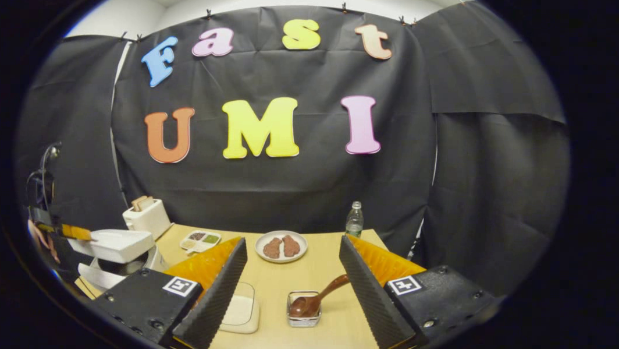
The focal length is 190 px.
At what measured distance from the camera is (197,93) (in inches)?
28.08

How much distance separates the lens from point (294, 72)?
0.766m

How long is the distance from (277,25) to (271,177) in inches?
36.90

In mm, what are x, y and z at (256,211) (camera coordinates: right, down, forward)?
(-242, 196, 834)

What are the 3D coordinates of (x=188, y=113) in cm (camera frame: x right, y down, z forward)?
(-58.2, -33.5, 72.5)

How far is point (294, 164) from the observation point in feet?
2.702

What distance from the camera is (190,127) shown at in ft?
2.416

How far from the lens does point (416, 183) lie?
0.883 m

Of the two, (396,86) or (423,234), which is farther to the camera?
(423,234)

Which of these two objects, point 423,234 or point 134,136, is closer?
point 134,136

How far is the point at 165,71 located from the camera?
0.622m

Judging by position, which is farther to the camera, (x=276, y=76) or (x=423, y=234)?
(x=423, y=234)

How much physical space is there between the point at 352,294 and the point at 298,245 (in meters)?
0.312

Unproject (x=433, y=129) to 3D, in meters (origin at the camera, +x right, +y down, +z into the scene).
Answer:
(0.690, -0.266, 0.842)

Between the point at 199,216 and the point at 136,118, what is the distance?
0.721 metres

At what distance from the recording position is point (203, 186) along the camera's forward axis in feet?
2.592

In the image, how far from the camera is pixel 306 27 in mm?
718

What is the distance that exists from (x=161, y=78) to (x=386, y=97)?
3.871 feet

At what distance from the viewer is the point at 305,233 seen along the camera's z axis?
879 millimetres

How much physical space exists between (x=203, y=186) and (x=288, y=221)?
1.483 ft

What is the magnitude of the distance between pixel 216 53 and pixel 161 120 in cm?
49.0
